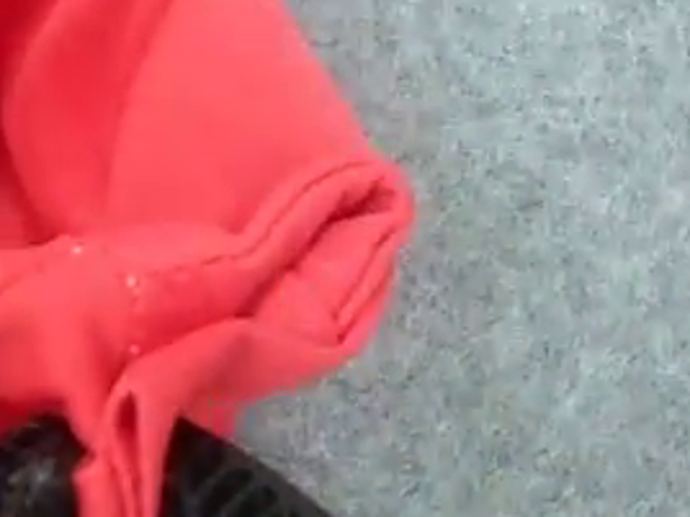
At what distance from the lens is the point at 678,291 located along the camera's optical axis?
0.257 metres

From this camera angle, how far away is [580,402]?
0.249 metres

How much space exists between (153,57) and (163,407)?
56mm

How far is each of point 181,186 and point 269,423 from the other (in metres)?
0.080

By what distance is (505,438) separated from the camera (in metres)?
0.243

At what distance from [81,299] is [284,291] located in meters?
0.030

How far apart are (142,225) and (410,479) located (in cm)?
10.0

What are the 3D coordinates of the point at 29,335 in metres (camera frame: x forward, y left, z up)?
(0.125, 0.034, -0.008)

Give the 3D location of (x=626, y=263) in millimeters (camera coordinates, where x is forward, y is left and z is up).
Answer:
(253, -57, -1)

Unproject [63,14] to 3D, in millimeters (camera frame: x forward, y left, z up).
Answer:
(164, 40, 35)

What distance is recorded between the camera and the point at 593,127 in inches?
9.86

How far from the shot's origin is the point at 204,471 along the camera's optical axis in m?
0.128

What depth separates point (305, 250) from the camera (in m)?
0.153

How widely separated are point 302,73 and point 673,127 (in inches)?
4.76

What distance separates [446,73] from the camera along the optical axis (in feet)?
0.787

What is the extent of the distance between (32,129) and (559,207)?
11.9cm

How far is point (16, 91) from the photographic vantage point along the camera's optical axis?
16.9 centimetres

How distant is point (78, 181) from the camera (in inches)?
6.78
